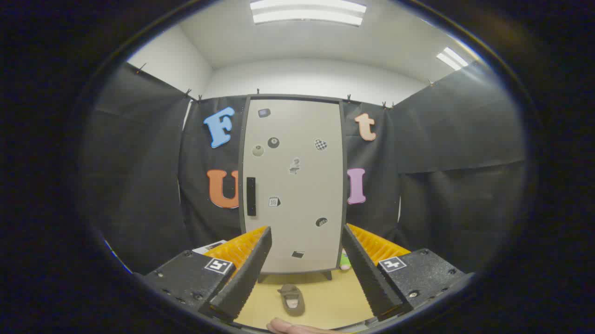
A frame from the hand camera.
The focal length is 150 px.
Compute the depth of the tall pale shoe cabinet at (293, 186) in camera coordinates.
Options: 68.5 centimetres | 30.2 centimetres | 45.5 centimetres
45.5 centimetres
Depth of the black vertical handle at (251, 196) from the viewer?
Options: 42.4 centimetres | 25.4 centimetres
42.4 centimetres
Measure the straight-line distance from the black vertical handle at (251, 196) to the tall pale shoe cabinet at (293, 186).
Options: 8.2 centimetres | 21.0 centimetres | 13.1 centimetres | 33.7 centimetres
13.1 centimetres
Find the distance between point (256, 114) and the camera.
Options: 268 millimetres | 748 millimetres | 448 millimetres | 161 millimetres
448 millimetres
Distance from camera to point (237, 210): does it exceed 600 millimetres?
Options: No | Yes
Yes
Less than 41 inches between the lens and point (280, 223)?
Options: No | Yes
Yes
